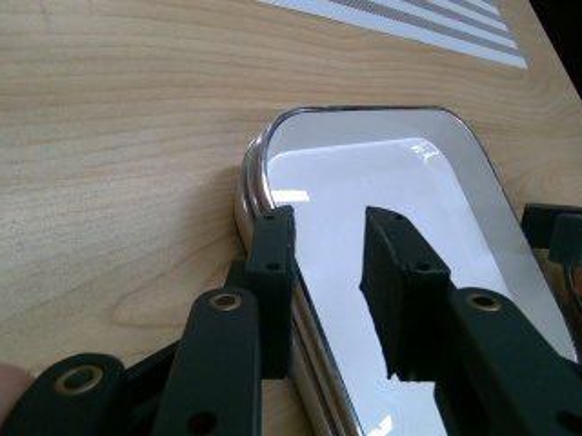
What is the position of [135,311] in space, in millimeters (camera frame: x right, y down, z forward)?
(-44, 27, 113)

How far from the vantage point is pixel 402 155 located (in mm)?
209

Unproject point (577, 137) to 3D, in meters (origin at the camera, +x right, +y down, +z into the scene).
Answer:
(0.344, -0.097, 0.467)

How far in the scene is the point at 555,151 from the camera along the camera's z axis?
39.6 centimetres

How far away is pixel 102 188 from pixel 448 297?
101 millimetres

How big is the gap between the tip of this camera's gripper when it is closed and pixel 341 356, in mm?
50

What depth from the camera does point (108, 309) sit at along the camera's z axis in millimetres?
109

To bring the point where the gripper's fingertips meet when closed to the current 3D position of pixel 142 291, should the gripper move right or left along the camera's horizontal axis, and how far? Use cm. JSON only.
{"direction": "left", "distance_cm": 5.4}

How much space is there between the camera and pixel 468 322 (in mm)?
62

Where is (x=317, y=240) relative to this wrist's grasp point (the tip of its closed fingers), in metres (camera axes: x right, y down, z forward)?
(0.000, 0.001, 0.041)

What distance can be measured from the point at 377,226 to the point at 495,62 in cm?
38.0

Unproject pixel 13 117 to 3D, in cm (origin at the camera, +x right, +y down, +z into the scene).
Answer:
(-7.9, -2.9, 11.2)

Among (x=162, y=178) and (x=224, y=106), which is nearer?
(x=162, y=178)

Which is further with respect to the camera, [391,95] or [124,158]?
[391,95]

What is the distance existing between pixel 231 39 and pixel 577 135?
0.474 metres

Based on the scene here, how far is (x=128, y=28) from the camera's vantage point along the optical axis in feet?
0.474

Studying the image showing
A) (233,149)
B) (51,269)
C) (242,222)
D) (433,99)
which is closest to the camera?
(51,269)

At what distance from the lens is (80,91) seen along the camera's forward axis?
126 mm

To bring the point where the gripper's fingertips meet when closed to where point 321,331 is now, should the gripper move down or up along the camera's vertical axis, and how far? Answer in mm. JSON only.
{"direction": "down", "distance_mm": 20}

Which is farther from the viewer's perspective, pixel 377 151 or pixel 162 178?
pixel 377 151

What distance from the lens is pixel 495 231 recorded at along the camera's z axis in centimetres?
21.1

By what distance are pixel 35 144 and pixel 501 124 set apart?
33.9 cm

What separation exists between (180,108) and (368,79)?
0.128m

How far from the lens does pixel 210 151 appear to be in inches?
5.80

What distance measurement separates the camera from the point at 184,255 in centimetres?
12.8

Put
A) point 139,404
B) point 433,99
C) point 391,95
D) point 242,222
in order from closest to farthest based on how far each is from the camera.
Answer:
point 139,404 → point 242,222 → point 391,95 → point 433,99
